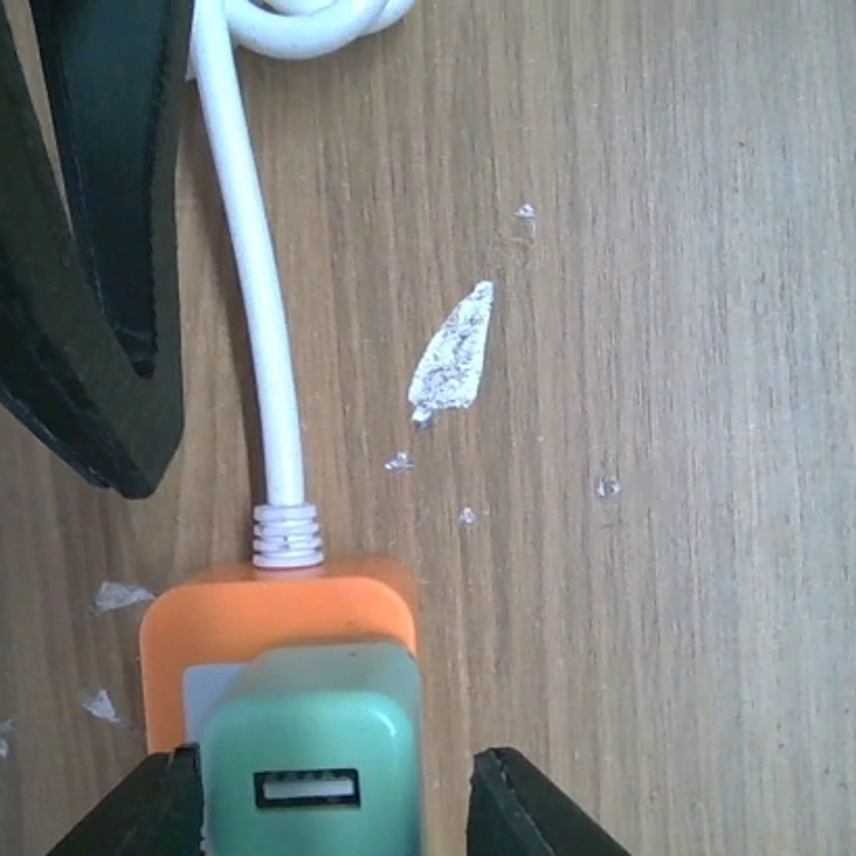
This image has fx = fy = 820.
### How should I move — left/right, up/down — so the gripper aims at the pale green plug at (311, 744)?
left: 3 mm, up: 7 mm

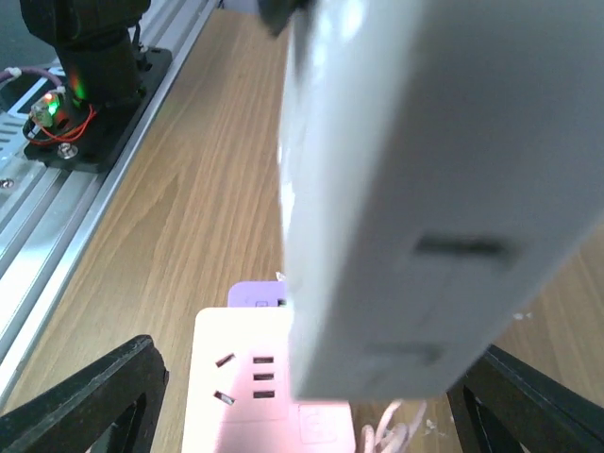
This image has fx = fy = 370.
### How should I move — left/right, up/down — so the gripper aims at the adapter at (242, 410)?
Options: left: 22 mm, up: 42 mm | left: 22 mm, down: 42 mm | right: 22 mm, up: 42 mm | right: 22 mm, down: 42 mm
left: 22 mm, down: 42 mm

